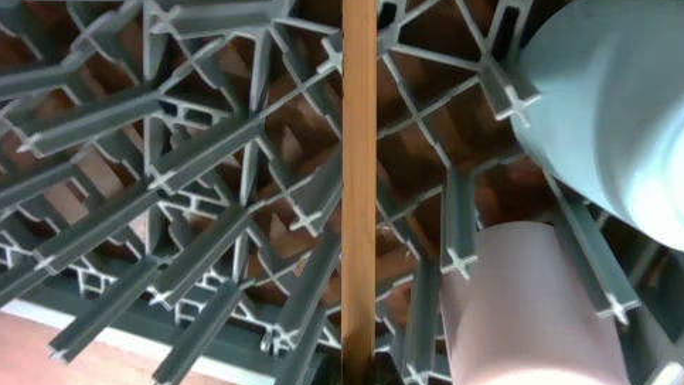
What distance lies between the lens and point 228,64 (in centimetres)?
22.7

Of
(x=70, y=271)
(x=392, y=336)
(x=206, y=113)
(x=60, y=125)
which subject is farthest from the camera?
(x=70, y=271)

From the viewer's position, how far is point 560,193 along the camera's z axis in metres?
0.207

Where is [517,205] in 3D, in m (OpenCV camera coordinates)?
(0.089, 0.007, 0.228)

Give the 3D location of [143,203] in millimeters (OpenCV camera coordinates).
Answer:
(-103, 6, 244)

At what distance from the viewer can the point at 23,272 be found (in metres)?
0.244

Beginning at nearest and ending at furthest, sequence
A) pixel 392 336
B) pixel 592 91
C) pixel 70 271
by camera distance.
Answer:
pixel 592 91
pixel 392 336
pixel 70 271

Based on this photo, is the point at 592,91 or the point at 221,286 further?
the point at 221,286

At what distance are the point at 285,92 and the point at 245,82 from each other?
2.0 centimetres

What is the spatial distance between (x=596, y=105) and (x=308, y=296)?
0.130 meters

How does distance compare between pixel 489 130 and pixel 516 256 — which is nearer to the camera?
pixel 516 256

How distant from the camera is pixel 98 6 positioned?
0.222 meters

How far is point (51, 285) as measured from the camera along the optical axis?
1.018 ft

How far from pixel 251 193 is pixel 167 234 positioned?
6.9cm

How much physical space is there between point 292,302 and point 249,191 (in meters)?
0.075

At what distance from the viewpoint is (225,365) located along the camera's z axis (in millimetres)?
288

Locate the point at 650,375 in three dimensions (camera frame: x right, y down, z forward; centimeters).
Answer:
(13.4, 8.0, 18.9)

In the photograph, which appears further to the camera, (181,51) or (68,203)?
(68,203)

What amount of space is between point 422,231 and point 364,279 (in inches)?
6.21

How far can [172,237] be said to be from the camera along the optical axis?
25.9 cm

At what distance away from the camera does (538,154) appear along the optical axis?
0.562 ft

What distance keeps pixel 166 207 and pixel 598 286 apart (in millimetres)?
213

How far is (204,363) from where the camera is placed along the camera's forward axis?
0.957 ft
